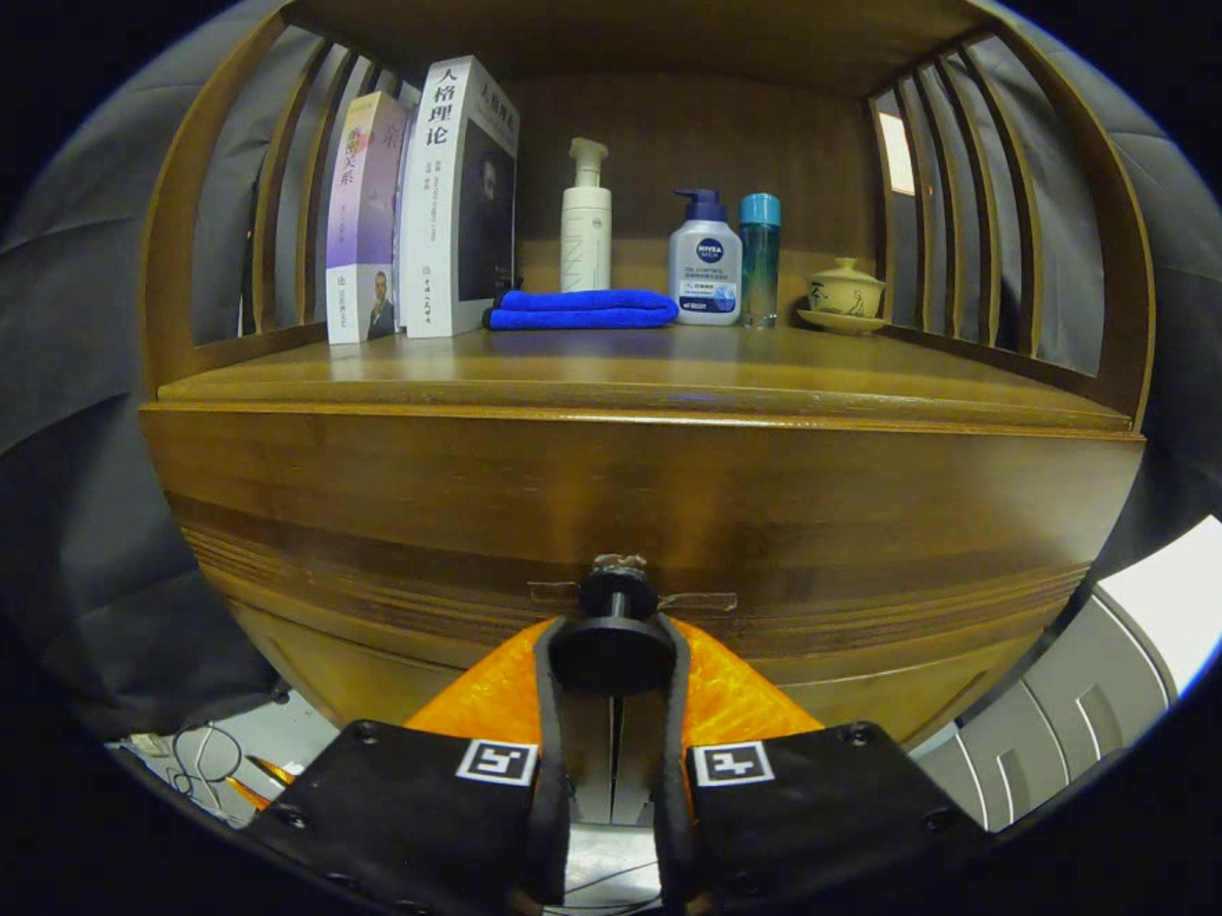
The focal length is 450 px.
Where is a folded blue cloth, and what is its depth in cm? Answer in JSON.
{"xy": [583, 309], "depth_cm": 30.1}
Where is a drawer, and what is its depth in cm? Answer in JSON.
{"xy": [641, 559], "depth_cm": 14.9}
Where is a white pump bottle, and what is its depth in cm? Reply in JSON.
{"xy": [586, 217], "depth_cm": 32.6}
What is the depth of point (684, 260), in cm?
33.2
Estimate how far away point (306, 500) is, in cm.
15.3
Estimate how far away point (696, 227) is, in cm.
32.0
